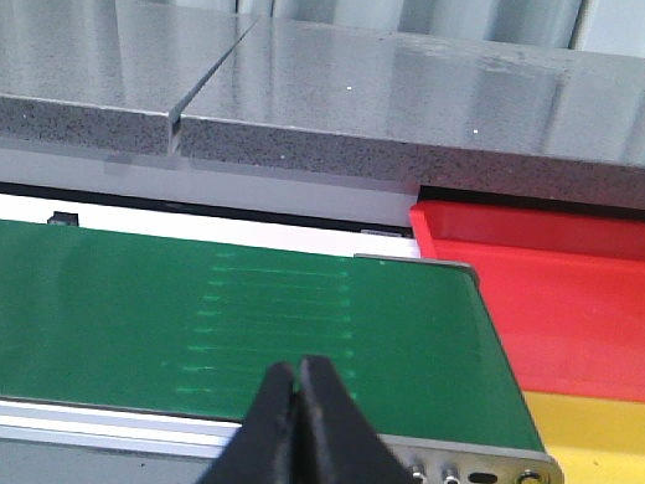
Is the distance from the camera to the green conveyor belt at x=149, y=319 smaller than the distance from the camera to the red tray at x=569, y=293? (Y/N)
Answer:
Y
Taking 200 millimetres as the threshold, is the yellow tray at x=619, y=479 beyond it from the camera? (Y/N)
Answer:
Y
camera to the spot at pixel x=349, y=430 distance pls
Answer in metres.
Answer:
approximately 0.087 metres
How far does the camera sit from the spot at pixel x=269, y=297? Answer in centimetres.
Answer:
approximately 32.3 centimetres
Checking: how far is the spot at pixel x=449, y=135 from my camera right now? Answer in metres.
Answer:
approximately 0.526 metres
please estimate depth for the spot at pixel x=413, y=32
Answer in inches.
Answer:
approximately 39.0 inches
